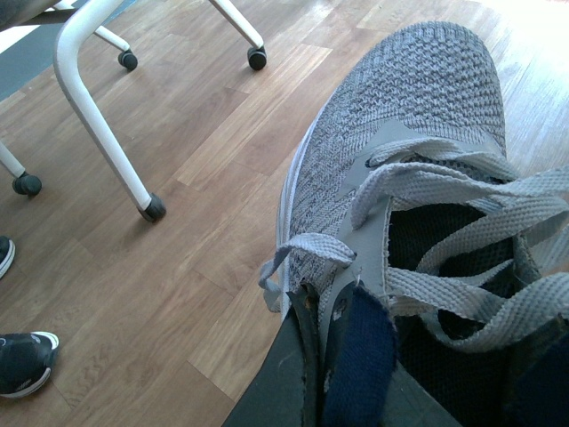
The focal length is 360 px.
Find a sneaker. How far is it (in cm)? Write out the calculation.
Location: (30, 375)
Edge pixels: (29, 334), (29, 394)
Size in pixels = 394 - 334 = 60 px
Physical size ≈ 10.2 cm
Distance from the camera = focal length · physical size / size in pixels = 360 · 10.2 / 60 = 61.2 cm
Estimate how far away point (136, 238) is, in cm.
75.9
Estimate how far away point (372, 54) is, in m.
0.167
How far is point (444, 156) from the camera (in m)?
0.112
